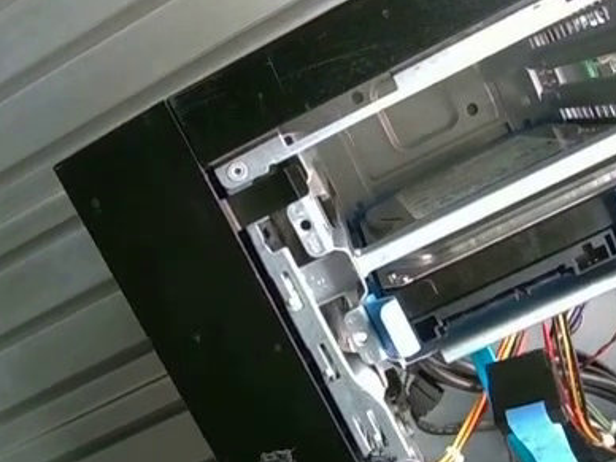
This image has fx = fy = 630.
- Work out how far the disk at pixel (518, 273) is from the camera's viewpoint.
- Looks like 184 mm.
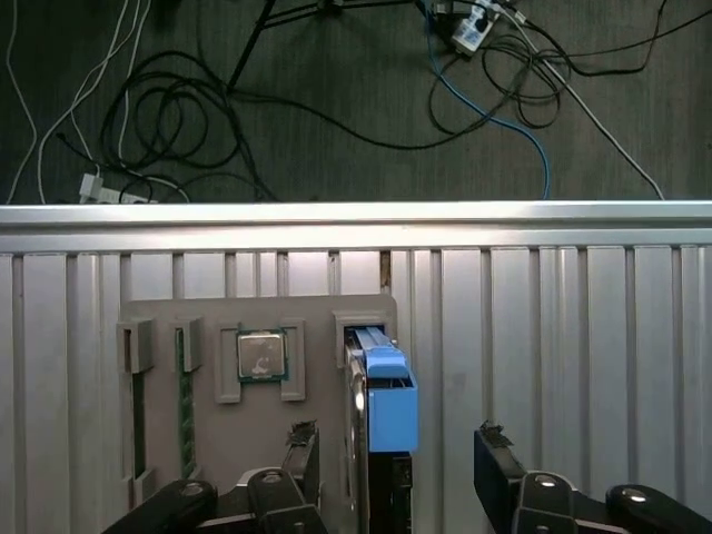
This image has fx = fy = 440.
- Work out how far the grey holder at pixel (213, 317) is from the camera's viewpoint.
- Looks like 325 mm.
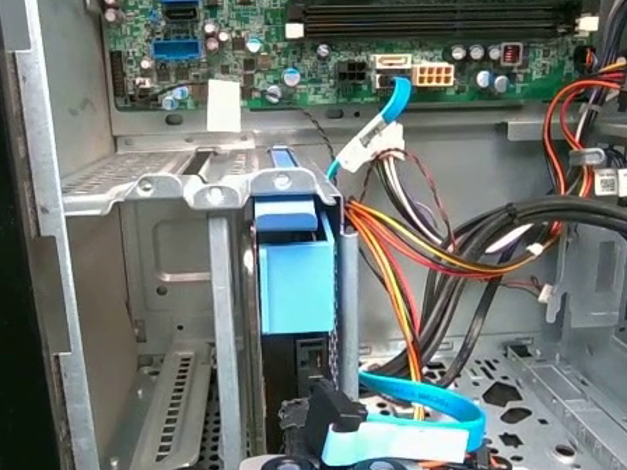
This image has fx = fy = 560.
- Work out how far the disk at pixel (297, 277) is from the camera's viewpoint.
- Looks like 160 mm.
